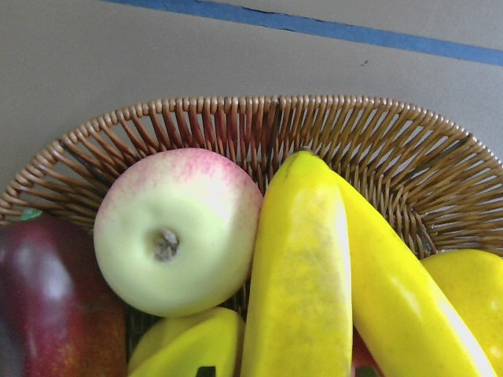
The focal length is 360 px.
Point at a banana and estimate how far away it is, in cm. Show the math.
Position in the image: (299, 322)
Opposite edges: (253, 262), (350, 269)
Size in the image = √((350 - 253)² + (269 - 262)²) = 97 px
Actual size ≈ 3.7 cm
Distance from the camera = focal length × actual size / size in the image = 360 × 3.7 / 97 = 13.7 cm
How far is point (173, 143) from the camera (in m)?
0.20
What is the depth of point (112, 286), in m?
0.16
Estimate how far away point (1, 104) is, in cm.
21.1
